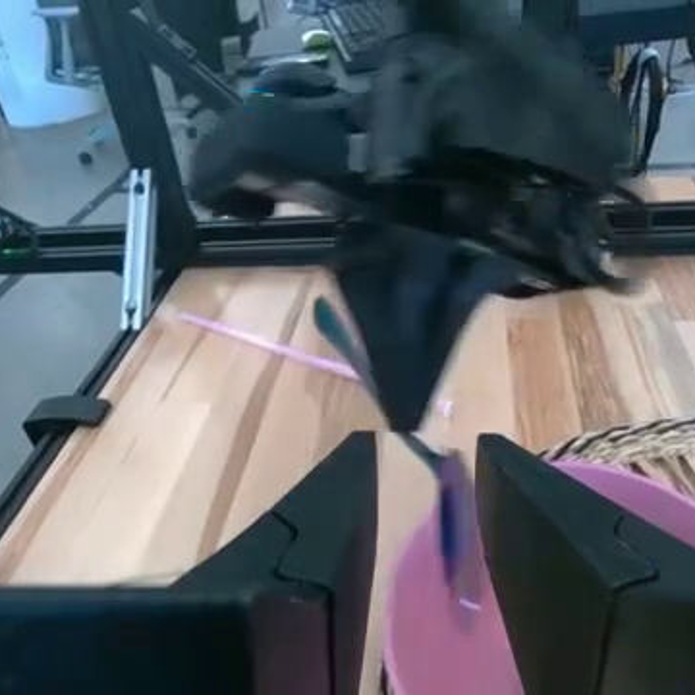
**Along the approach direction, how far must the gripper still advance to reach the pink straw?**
37.7 cm

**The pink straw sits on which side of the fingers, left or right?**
left

